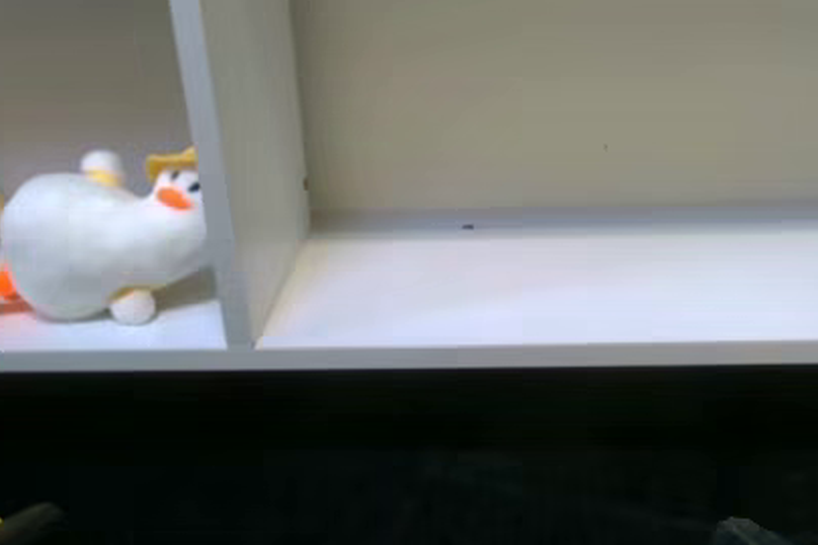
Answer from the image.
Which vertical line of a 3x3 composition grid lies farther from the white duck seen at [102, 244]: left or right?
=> right
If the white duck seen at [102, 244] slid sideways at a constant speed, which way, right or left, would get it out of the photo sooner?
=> left
